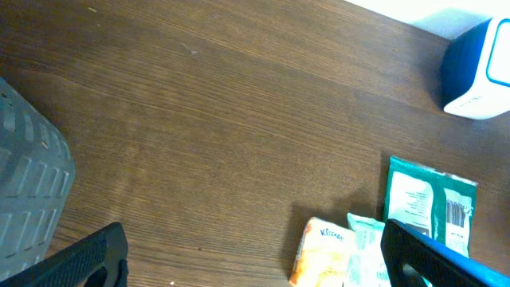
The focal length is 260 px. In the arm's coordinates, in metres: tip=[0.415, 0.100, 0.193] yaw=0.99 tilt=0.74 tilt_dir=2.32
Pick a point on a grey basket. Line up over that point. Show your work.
Grey basket: pixel (37, 171)
Where the gripper would land: (215, 220)
Gap right in the image ~ -0.138 m
Gap up in the image ~ 0.036 m
Image right, in the arm's axes = (cos(yaw), sin(yaw)) = (cos(0.99), sin(0.99)) = (0.549, 0.836)
Image up, in the arm's axes = (-sin(yaw), cos(yaw)) = (-0.836, 0.549)
Move = gap right * image right + gap up * image up = -0.138 * (0.549, 0.836) + 0.036 * (-0.836, 0.549) = (-0.106, -0.096) m
Goal = tip + move = (0.415, 0.100) + (-0.106, -0.096) = (0.309, 0.004) m
Length of the move = sqrt((-0.106)**2 + (-0.096)**2) = 0.143 m
Lined up to begin with (within 0.02 m)? 0.143 >= 0.02, so no
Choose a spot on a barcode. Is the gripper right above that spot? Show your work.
Barcode: pixel (456, 214)
Where the gripper would land: (215, 220)
Gap right in the image ~ 0.318 m
Gap up in the image ~ 0.006 m
Image right, in the arm's axes = (cos(yaw), sin(yaw)) = (cos(0.99), sin(0.99)) = (0.549, 0.836)
Image up, in the arm's axes = (-sin(yaw), cos(yaw)) = (-0.836, 0.549)
Move = gap right * image right + gap up * image up = 0.318 * (0.549, 0.836) + 0.006 * (-0.836, 0.549) = (0.170, 0.269) m
Goal = tip + move = (0.415, 0.100) + (0.170, 0.269) = (0.585, 0.369) m
Length of the move = sqrt(0.170**2 + 0.269**2) = 0.318 m
Lined up (within 0.02 m)? 0.318 >= 0.02, so no
